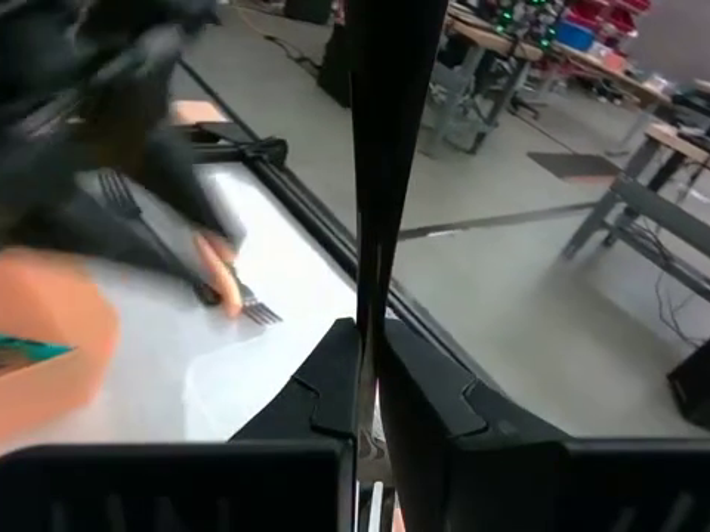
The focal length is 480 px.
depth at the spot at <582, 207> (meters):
3.7
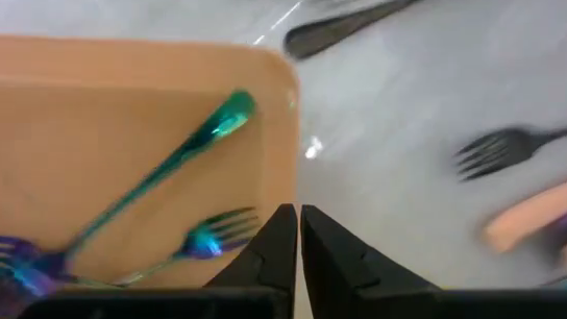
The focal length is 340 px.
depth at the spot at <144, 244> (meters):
0.2
